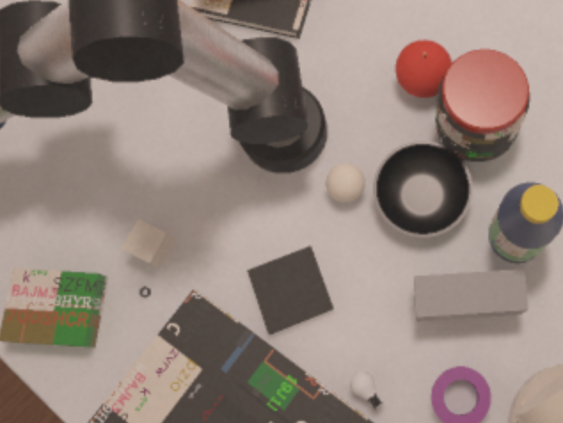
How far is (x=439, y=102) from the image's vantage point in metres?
0.679

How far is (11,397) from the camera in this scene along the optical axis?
5.062 feet

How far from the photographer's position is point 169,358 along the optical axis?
74.0 centimetres

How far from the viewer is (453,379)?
0.680 m

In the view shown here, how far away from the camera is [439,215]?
72.9cm

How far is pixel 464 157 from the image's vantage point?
2.394 feet

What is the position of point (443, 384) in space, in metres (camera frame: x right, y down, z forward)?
(0.152, 0.161, 0.681)

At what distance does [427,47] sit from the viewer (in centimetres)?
72.0

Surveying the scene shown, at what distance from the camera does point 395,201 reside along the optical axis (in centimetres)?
74.0
